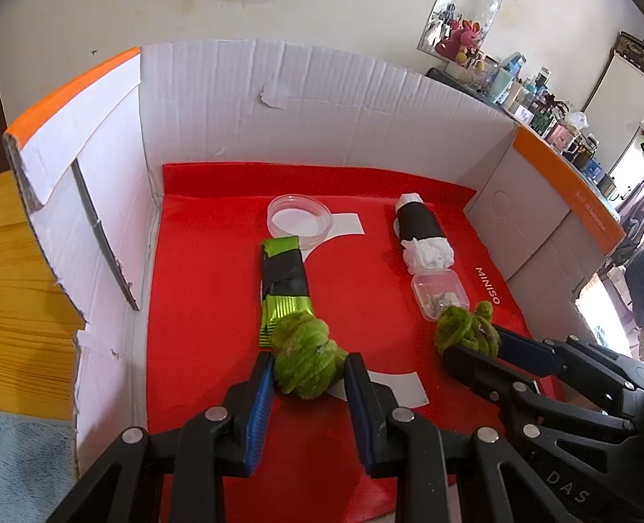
For this image, determine the depth of the red mat at (216, 301). Reply in plain English.
0.133 metres from the camera.
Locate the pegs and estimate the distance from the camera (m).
I can't spot any pegs.
Locate a green-and-black packet and estimate the distance from the camera (m).
(284, 282), 0.135 metres
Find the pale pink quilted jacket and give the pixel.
This photo doesn't show any pale pink quilted jacket.
